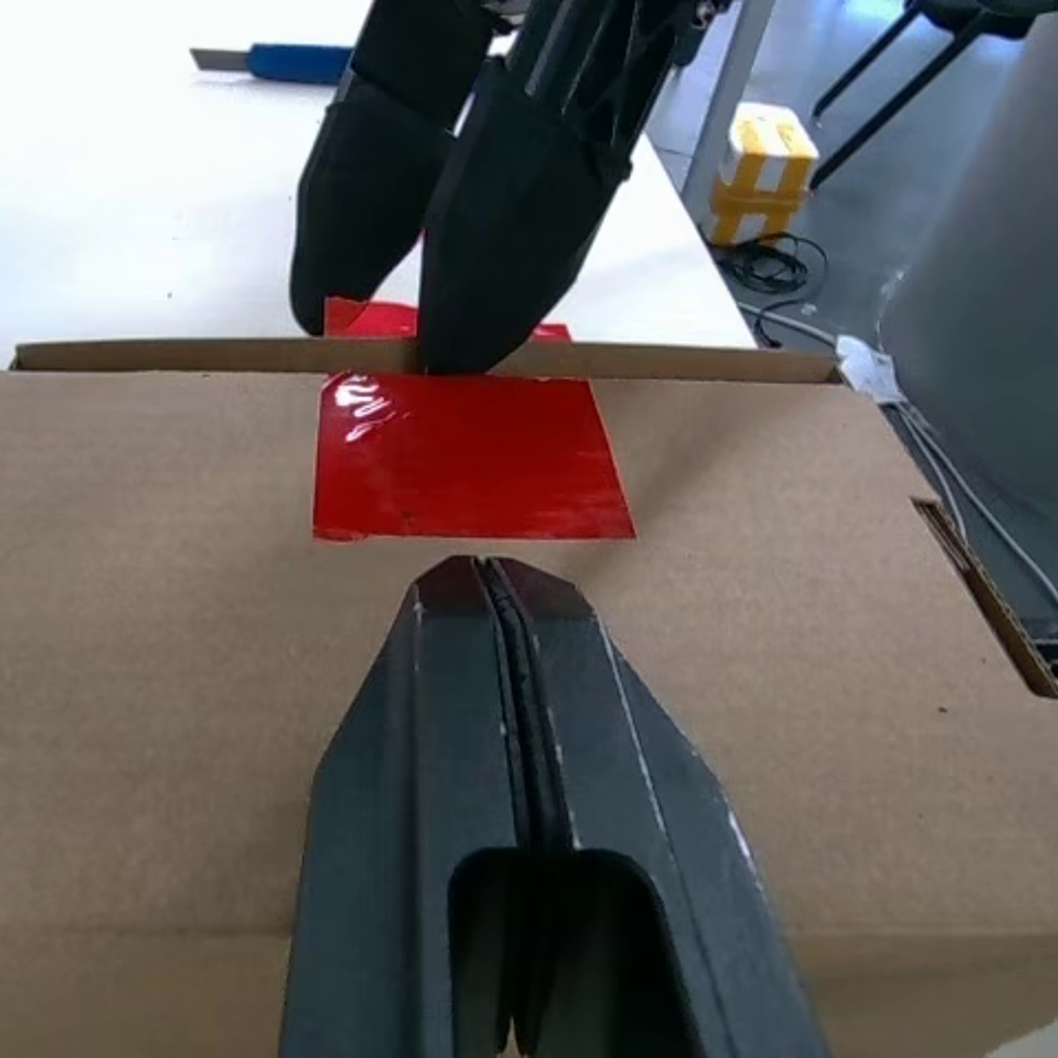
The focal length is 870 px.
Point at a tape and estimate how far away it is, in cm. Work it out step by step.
Location: (474, 461)
Opposite edges: (316, 456), (611, 456)
Size in the image = 611 - 316 = 295 px
Physical size: about 4.3 cm
Depth = focal length * physical size / size in the image = 870 * 4.3 / 295 = 12.7 cm
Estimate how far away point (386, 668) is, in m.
0.075
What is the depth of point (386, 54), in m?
0.166
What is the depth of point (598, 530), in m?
0.116
